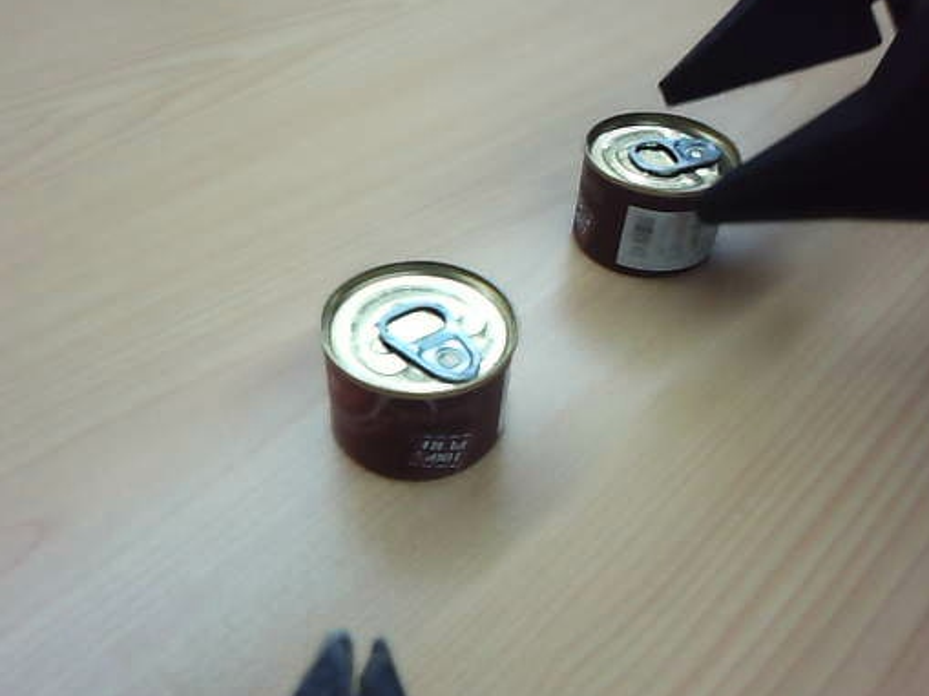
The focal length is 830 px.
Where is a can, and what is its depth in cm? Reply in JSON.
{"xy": [417, 331], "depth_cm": 22.8}
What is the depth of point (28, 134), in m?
0.375
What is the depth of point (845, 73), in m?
0.440
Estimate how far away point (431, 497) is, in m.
0.236
